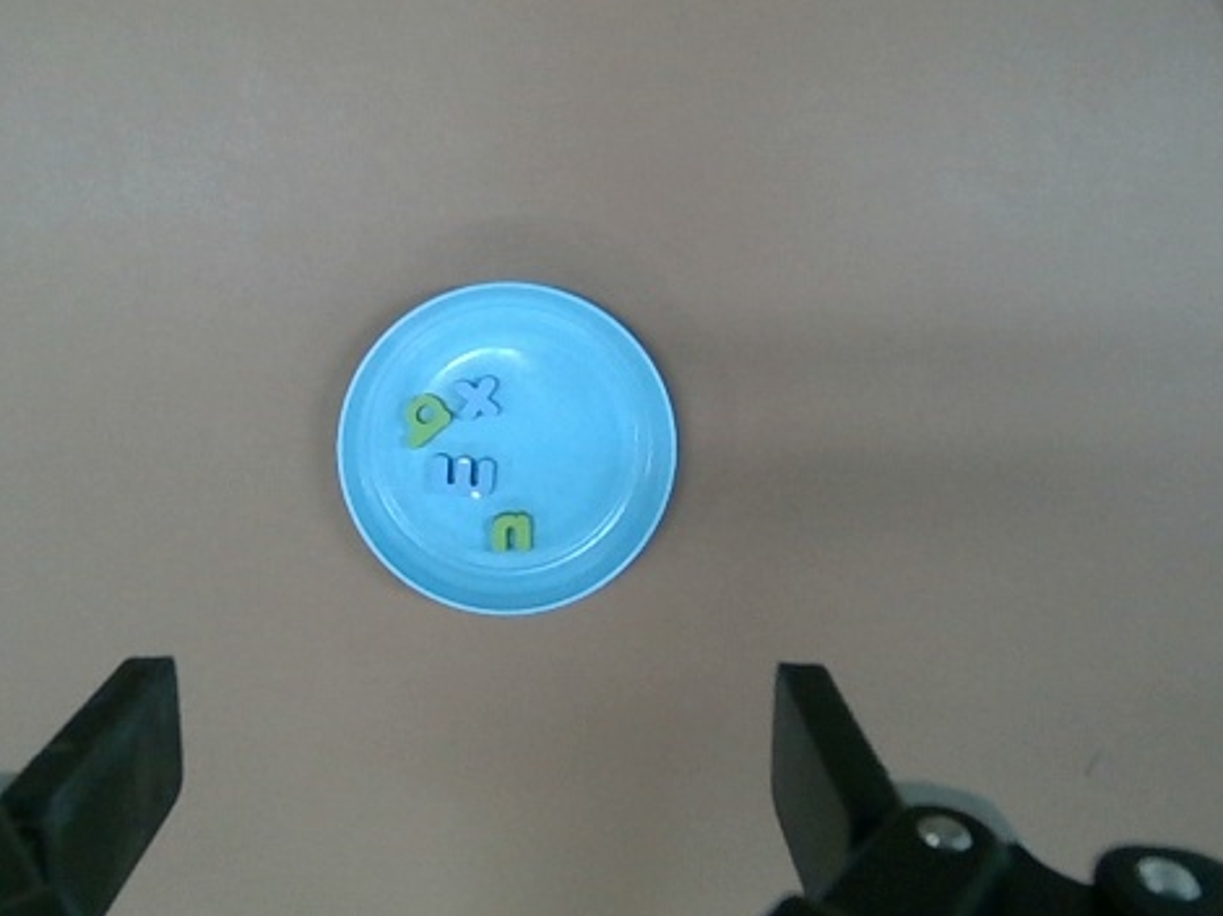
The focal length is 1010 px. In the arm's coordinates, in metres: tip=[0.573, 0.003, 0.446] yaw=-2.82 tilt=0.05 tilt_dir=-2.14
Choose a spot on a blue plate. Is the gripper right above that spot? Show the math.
Blue plate: at (506, 420)
Going straight down, the gripper lands at: (496, 399)
Gap right in the picture ≈ 0.005 m
Gap up in the picture ≈ -0.013 m
Picture right, in the arm's axes = (cos(yaw), sin(yaw)) = (cos(-2.82), sin(-2.82)) = (-0.949, -0.316)
Picture up, in the arm's axes = (-sin(yaw), cos(yaw)) = (0.316, -0.949)
Move = gap right * picture right + gap up * picture up = 0.005 * (-0.949, -0.316) + (-0.013) * (0.316, -0.949) = (-0.009, 0.011) m
New position = tip + move = (0.573, 0.003) + (-0.009, 0.011) = (0.564, 0.014) m
Distance to move = sqrt((-0.009)^2 + 0.011^2) = 0.014 m
Lined up (within 0.02 m)? 0.014 < 0.02, so yes
